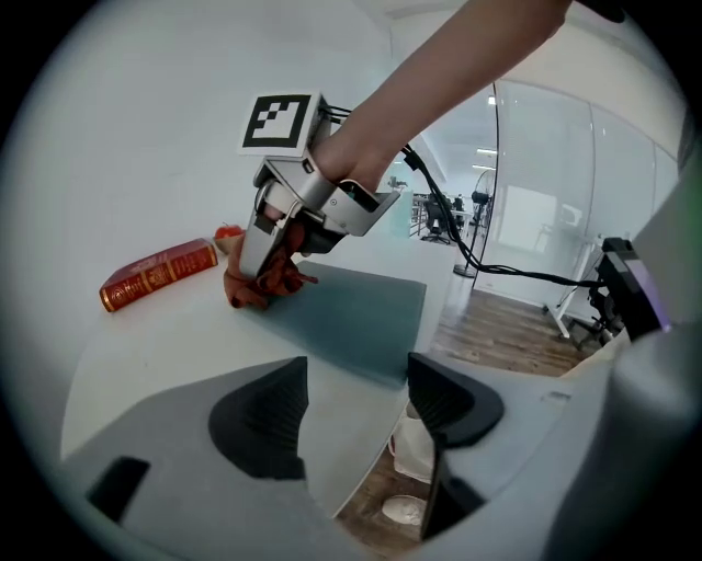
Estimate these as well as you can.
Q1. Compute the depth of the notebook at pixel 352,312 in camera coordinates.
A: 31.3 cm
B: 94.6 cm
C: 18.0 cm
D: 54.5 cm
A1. C: 18.0 cm

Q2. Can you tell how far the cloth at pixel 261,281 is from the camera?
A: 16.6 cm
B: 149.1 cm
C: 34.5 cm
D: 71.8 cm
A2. A: 16.6 cm

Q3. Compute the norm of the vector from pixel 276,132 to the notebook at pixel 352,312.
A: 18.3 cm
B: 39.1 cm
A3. A: 18.3 cm

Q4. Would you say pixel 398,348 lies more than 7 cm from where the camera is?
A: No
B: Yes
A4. B: Yes

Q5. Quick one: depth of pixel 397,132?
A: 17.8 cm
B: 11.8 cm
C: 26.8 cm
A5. B: 11.8 cm

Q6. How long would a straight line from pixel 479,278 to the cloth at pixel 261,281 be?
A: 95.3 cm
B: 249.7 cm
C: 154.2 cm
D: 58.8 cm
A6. B: 249.7 cm

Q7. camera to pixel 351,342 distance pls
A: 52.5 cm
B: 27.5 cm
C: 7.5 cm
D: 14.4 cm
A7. D: 14.4 cm

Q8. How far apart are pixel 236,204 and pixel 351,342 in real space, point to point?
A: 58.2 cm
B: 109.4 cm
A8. A: 58.2 cm

